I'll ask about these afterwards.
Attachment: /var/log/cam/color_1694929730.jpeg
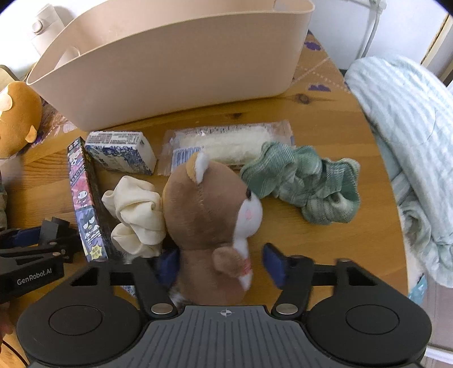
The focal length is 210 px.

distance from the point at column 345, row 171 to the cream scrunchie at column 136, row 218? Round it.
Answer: ~0.15 m.
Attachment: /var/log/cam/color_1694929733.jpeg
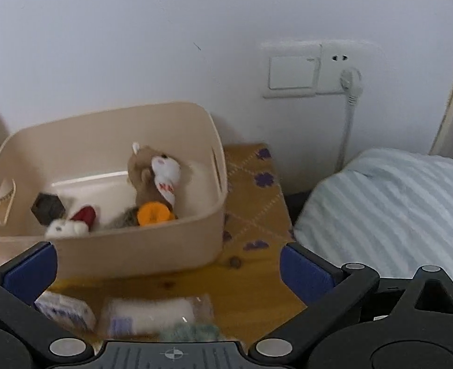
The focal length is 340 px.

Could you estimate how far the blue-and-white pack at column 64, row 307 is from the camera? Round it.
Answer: ~0.30 m.
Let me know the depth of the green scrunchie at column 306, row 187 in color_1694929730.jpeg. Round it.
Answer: ~0.15 m.
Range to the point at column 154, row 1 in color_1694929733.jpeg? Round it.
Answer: ~0.36 m.
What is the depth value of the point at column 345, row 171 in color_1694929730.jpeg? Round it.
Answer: ~0.13 m.
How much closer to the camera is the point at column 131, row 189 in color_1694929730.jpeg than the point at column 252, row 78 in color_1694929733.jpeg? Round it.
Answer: 0.31 m.
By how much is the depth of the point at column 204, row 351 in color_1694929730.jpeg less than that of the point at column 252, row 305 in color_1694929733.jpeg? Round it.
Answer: 0.33 m.
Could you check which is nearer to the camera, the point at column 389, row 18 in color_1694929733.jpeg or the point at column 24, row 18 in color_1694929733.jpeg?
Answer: The point at column 24, row 18 in color_1694929733.jpeg.
